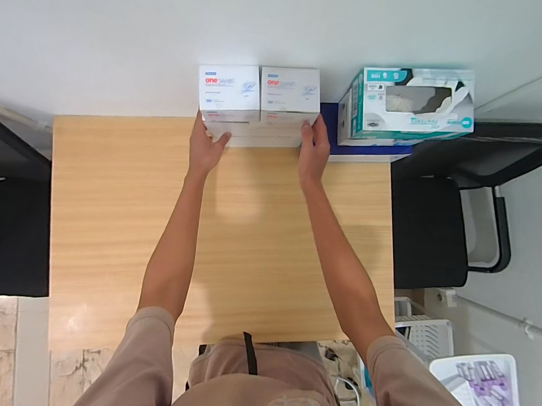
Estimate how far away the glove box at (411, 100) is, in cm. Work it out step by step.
Endpoints: (351, 104), (474, 106)
Real span ≈ 22.7 cm
Apparent span = √((474 − 351)² + (106 − 104)²) = 123 px
Focal length ≈ 240 px
Distance = focal length × real span / apparent span = 240 × 22.7 / 123 = 44.3 cm
